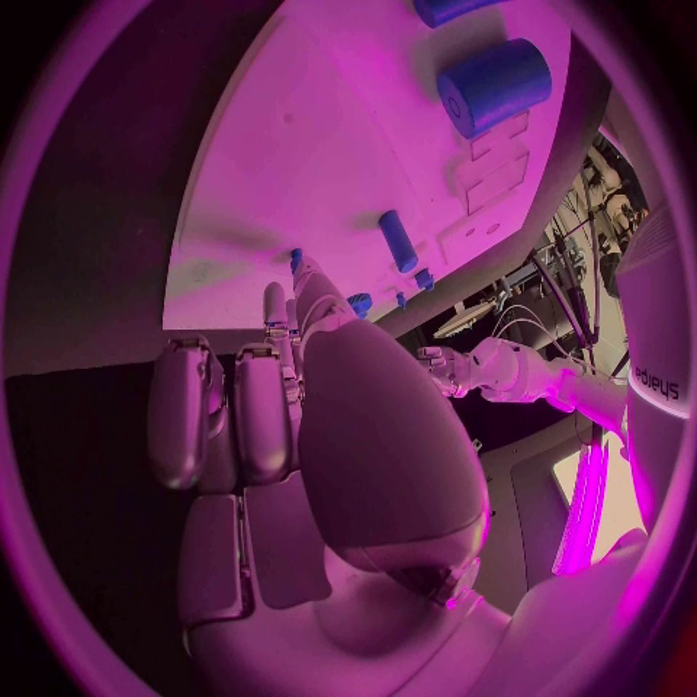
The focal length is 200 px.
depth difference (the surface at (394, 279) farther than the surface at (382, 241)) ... 0.09 metres
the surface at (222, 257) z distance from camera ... 0.13 metres
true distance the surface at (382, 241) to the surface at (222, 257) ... 0.15 metres
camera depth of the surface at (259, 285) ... 0.18 metres
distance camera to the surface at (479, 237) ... 0.23 metres
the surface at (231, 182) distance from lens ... 0.08 metres
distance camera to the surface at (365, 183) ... 0.12 metres
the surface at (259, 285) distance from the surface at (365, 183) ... 0.12 metres
